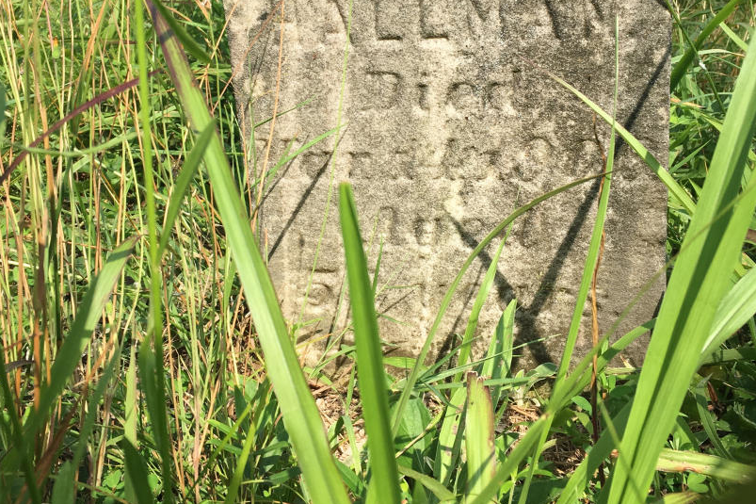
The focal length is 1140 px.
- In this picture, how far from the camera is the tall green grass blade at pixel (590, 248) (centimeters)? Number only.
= 82.6
